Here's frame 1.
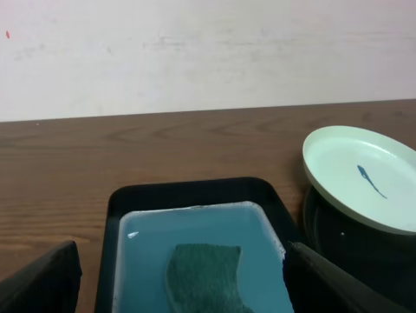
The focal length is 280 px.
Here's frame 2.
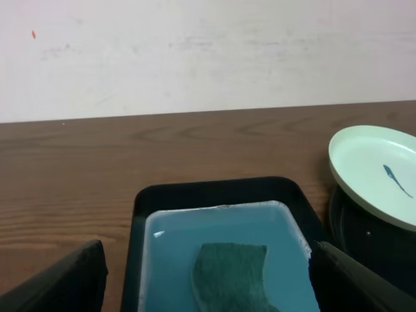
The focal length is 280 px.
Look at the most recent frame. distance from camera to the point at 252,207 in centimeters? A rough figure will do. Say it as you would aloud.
Thirty-five centimetres
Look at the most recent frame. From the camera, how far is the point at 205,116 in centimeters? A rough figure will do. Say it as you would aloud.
Sixty centimetres
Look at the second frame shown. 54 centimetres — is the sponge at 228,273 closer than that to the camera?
Yes
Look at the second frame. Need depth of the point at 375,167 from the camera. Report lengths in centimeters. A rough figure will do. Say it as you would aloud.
Thirty-eight centimetres
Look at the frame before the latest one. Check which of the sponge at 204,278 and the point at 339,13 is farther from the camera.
The point at 339,13
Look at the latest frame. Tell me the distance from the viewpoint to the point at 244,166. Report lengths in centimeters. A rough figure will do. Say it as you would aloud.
Forty-four centimetres
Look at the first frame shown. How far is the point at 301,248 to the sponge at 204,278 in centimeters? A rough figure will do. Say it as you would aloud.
Seventeen centimetres
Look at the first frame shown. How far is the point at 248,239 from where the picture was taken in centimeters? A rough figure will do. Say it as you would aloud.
Thirty-one centimetres
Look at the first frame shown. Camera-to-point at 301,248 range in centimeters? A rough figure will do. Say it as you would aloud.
Nine centimetres
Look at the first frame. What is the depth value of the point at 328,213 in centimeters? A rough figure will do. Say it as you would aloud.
Thirty-six centimetres
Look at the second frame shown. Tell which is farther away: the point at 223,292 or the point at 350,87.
The point at 350,87
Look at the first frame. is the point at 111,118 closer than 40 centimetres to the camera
No
